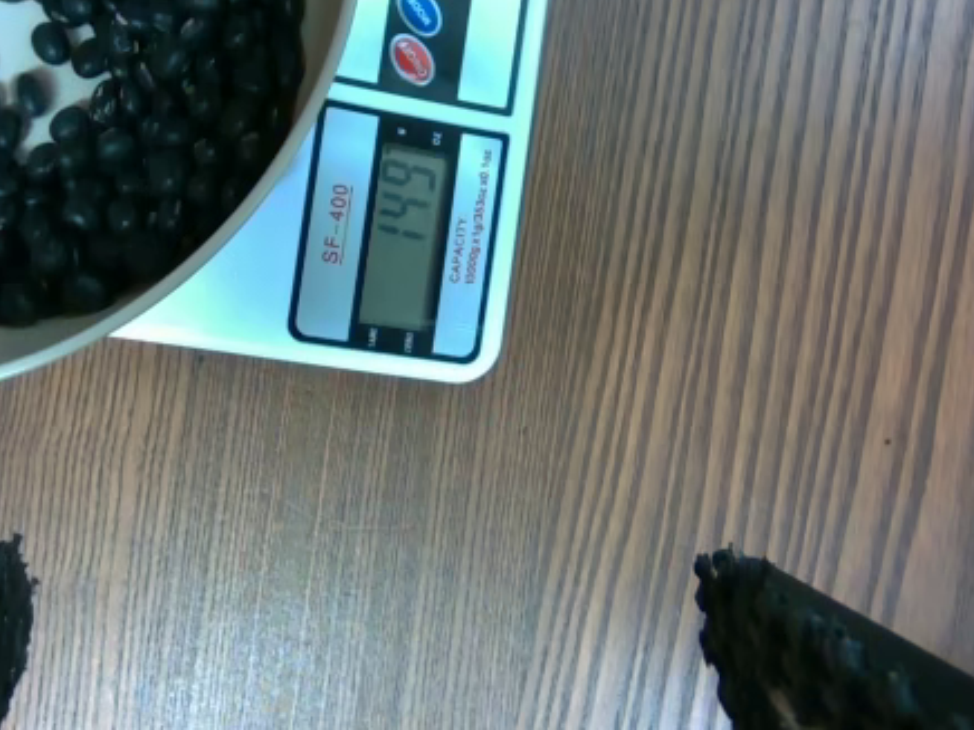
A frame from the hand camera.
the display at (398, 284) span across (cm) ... 1.9
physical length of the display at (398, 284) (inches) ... 2.0
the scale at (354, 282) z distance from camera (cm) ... 20.3
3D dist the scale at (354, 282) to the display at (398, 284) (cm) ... 1.3
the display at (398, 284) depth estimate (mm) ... 205
